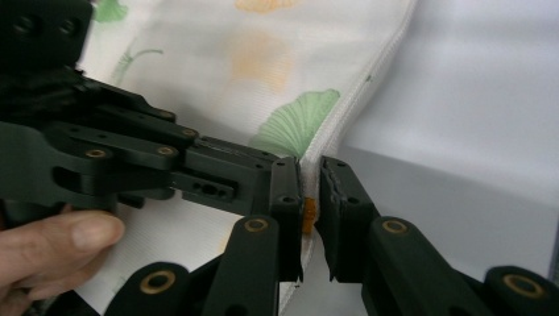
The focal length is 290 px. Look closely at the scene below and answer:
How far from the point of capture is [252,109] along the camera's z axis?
0.496 ft

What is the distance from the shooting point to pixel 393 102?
0.11m

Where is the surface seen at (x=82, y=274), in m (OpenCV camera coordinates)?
(-0.116, 0.069, 0.168)

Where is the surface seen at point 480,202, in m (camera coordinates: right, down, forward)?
(0.070, 0.015, 0.099)

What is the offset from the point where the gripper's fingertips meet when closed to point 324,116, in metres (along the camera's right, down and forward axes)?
(0.009, -0.023, 0.001)

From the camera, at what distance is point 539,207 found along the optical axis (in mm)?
91

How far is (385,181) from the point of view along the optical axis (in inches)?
4.55

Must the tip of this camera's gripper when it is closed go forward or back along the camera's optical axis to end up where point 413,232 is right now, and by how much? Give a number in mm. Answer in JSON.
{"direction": "back", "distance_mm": 47}

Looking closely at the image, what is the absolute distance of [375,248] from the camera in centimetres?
6.5

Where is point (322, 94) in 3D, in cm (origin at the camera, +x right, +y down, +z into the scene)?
(1.8, -2.6, 11.9)

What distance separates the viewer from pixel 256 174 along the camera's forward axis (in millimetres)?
101

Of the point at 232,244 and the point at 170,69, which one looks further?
the point at 170,69

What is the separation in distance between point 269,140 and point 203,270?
0.09 meters

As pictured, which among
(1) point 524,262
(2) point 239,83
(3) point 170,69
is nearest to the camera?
(1) point 524,262

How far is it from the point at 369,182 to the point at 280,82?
68mm

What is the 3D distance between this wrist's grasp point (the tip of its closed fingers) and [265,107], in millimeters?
51

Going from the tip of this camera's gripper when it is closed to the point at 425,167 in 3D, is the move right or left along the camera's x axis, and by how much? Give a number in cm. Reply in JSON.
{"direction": "right", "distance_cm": 4.7}

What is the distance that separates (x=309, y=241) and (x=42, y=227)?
0.382ft

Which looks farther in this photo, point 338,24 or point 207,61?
point 207,61

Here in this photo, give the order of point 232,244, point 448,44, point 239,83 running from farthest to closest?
point 239,83 → point 448,44 → point 232,244

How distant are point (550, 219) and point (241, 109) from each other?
13.2 centimetres

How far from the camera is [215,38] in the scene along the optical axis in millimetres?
174

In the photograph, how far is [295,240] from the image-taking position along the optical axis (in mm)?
74

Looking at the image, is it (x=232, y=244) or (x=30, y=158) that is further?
(x=30, y=158)

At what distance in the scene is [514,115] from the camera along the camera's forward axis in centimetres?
9.8

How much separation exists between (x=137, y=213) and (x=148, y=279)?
0.14m
